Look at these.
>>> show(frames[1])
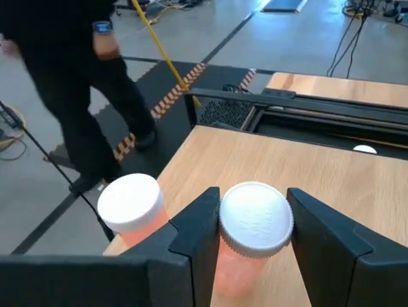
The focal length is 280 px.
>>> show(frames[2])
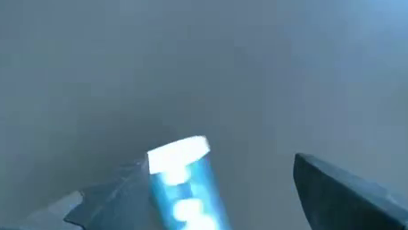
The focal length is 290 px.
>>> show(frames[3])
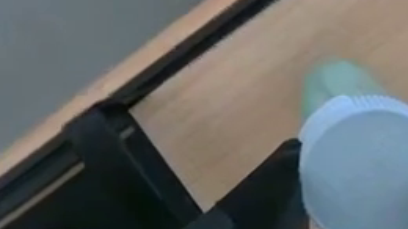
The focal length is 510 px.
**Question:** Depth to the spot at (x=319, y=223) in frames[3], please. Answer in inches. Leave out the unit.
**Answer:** 3.4

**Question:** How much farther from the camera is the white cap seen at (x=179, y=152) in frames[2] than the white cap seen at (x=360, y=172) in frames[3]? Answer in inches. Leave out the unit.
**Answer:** 1.6

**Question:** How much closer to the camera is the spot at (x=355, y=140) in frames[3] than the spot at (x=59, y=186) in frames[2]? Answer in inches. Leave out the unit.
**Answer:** 1.8

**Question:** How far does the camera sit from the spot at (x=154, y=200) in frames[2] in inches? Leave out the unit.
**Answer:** 5.1

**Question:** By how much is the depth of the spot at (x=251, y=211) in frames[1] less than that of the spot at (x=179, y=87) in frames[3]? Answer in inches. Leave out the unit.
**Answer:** 2.4

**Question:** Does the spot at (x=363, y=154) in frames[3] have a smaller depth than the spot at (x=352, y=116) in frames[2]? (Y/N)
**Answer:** Y

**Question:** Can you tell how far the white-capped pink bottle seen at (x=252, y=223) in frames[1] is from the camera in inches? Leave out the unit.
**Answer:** 3.6

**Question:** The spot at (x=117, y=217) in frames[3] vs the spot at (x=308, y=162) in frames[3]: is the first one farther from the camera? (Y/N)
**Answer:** Y

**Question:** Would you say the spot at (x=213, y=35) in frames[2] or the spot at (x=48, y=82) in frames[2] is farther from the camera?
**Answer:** spot at (x=213, y=35) in frames[2]

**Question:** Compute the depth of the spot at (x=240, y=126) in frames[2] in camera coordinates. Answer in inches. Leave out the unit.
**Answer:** 6.2

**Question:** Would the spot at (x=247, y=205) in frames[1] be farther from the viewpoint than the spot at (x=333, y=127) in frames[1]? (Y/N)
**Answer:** N

